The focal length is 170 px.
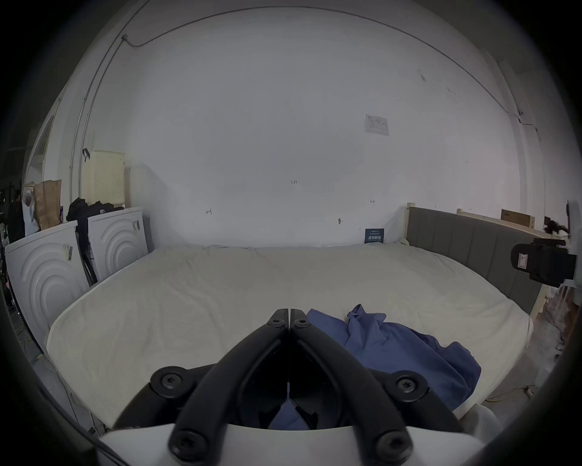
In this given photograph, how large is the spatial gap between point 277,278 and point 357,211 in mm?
850

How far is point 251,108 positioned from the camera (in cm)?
104.6

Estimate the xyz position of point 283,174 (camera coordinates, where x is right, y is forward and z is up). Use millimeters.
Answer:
(-57, 1171, 420)

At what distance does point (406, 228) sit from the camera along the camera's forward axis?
1202 millimetres

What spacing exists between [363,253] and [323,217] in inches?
15.62

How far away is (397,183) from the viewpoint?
1.210m

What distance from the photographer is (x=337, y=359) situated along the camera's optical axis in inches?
2.27

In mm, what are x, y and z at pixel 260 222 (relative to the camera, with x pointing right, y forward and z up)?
(-221, 1237, 82)

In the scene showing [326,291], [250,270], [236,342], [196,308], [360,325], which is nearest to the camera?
[236,342]

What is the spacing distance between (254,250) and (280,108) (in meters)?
1.044

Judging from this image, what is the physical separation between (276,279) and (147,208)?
53.54 inches

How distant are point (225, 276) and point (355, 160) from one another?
1.162 metres

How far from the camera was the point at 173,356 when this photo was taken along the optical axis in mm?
285

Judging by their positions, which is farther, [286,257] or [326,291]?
[286,257]

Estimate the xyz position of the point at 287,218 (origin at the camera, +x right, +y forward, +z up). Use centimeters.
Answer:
(-2.7, 123.8, 11.2)

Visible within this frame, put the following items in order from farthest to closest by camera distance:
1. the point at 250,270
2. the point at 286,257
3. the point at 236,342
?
the point at 286,257 → the point at 250,270 → the point at 236,342

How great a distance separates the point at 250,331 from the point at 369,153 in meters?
1.357

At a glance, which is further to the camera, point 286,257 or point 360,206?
point 360,206

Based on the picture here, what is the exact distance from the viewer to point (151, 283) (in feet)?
1.918

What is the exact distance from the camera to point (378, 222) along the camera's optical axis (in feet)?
4.172

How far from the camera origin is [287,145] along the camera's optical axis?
1127 mm

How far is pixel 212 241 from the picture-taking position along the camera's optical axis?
1250 millimetres
